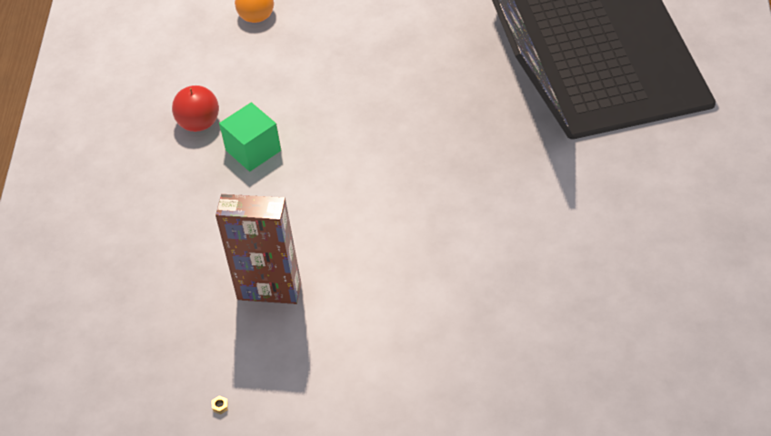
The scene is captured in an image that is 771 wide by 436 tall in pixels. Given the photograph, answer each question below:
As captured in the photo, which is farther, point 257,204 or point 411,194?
point 411,194

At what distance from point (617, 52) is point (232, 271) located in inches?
28.20

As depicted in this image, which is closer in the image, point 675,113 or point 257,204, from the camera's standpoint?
point 257,204

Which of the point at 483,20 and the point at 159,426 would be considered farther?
the point at 483,20

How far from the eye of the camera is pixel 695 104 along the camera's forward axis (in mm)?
2088

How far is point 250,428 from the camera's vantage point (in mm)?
1803

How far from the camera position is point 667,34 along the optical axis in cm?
218.4

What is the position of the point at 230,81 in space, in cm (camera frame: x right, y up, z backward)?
(-24.5, 21.6, -220.0)

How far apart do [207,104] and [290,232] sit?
34.5 centimetres

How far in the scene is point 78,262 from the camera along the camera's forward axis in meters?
1.992

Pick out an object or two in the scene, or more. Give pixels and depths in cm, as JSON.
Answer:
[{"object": "nut", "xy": [216, 402], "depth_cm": 182.5}, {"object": "cube", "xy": [250, 136], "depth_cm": 204.0}]

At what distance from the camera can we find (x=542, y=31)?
2.206 meters

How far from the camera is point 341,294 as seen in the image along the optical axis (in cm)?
192.6

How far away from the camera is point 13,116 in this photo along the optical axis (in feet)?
11.214

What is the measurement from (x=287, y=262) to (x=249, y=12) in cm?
56.3

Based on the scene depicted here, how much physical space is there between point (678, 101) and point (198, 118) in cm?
72.1

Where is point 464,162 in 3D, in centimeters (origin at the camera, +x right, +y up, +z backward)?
(11.6, 8.3, -206.3)

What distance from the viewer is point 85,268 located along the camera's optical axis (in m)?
1.984
